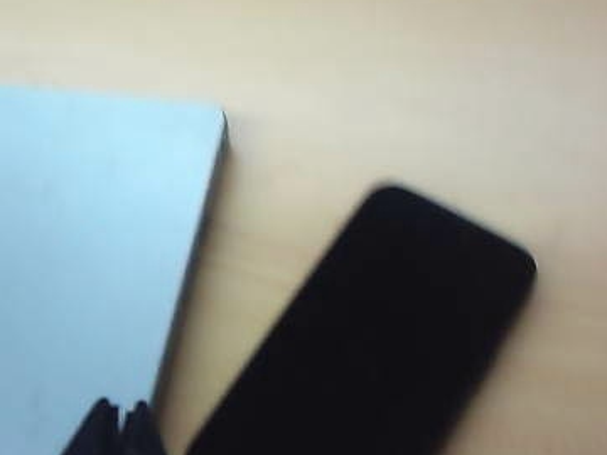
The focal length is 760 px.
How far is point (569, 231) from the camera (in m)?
0.347
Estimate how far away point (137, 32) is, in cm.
46.8
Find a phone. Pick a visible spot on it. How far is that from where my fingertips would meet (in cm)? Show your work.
Where the fingertips would meet: at (125, 434), depth ~ 9.6 cm
Phone: at (316, 449), depth ~ 30.4 cm
Ahead = object depth - fingertip depth = 30.4 - 9.6 = 20.8 cm
Right of the fingertips ~ 5.6 cm
Down from the fingertips ~ 8.7 cm
Total distance = sqrt(ahead**2 + right**2 + down**2) = sqrt(20.8**2 + 5.6**2 + 8.7**2) = 23.2 cm
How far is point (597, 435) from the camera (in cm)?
29.8
